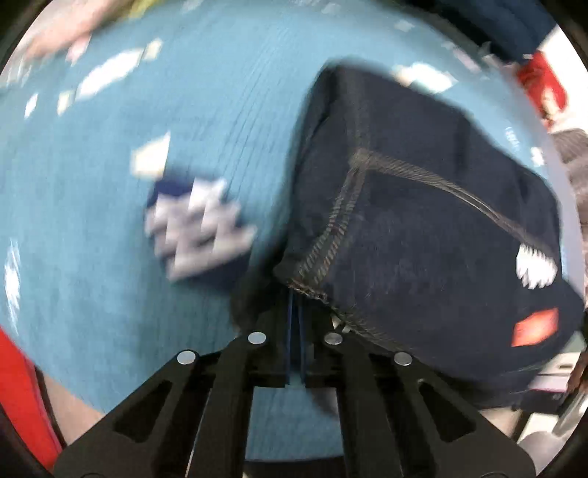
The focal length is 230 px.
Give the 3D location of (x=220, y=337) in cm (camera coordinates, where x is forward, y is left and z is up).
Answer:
(13.3, 4.9, -6.4)

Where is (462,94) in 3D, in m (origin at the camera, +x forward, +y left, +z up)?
(0.272, -0.316, 0.275)

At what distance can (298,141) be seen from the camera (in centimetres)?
17.1

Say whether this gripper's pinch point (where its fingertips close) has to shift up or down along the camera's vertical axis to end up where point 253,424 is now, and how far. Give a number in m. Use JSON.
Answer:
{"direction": "down", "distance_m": 0.101}

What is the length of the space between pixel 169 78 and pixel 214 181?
145 mm

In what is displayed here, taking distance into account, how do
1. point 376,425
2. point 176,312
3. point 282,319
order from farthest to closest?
point 176,312 > point 282,319 > point 376,425

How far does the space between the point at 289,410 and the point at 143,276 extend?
142mm

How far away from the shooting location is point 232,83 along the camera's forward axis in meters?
0.17

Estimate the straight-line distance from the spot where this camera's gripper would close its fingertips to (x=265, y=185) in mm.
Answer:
82

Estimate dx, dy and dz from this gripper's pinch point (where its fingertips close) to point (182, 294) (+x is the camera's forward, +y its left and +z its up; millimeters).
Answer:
(3, 75, -1)

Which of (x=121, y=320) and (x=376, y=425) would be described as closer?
(x=376, y=425)

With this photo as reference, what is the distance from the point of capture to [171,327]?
0.419 feet

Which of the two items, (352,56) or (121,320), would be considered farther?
(352,56)

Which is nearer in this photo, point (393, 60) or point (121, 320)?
point (121, 320)

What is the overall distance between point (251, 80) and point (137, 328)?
0.770 feet

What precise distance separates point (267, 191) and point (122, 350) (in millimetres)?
164

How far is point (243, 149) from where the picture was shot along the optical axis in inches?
6.37

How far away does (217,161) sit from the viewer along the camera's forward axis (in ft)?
0.51

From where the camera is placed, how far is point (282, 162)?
166mm

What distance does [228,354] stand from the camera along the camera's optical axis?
68mm

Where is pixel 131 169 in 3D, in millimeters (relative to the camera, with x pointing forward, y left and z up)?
(141, 132, 57)

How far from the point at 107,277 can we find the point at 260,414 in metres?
0.15

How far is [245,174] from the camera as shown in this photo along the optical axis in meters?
0.16

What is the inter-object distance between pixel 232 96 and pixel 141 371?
9.36 inches

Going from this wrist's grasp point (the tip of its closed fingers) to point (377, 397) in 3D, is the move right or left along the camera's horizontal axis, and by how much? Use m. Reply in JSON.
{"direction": "right", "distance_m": 0.023}

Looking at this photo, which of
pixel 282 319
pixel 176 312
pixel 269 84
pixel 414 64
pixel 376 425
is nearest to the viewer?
pixel 376 425

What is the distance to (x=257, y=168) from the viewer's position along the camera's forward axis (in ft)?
0.53
